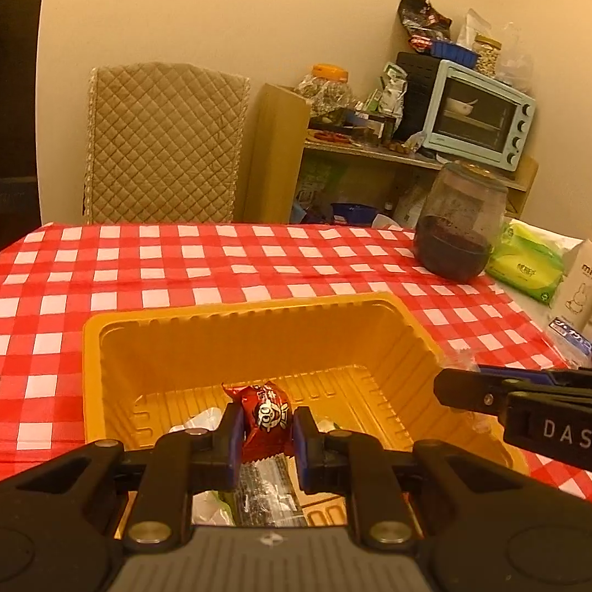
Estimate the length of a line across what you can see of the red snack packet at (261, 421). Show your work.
Actual size ≈ 2.7 cm
Opposite edges: (255, 385), (267, 457)
Size in the image = √((267 - 255)² + (457 - 385)²) = 73 px
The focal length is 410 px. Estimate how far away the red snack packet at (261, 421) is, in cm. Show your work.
Distance = focal length · actual size / size in the image = 410 · 2.7 / 73 = 15.2 cm
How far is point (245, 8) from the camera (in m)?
1.020
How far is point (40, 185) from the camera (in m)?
1.187
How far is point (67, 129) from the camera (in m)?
1.103
